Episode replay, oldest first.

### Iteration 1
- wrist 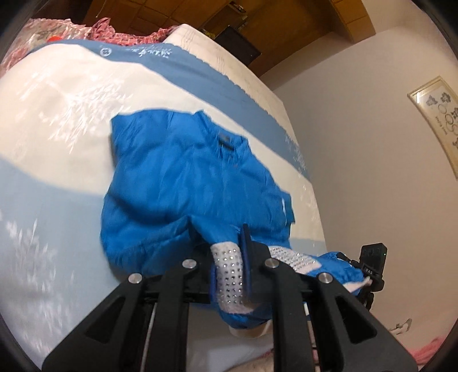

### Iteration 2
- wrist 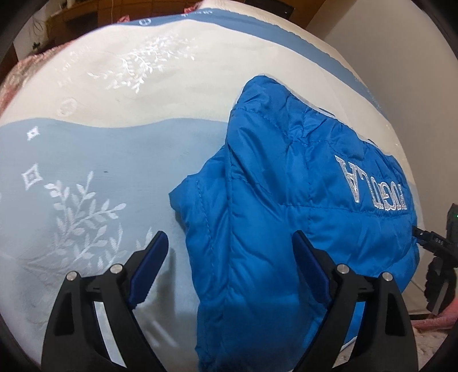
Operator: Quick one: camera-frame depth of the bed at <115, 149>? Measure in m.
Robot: 0.142m.
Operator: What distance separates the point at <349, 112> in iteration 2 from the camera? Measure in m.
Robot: 0.337m.
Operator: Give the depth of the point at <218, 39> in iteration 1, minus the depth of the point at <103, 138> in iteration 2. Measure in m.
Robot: 0.992m.
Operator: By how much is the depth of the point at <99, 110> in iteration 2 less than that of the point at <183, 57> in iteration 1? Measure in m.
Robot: 0.313m.
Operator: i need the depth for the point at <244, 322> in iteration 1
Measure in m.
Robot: 0.085m.
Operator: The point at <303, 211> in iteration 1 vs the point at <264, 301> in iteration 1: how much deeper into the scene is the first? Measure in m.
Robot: 0.621m.
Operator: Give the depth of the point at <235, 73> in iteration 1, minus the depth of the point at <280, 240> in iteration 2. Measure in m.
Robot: 0.663m.
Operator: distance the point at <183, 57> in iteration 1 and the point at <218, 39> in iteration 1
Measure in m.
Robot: 1.094m.
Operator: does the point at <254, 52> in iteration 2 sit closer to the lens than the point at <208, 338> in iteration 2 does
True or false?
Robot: False.
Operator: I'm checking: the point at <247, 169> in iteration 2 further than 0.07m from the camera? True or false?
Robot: True.
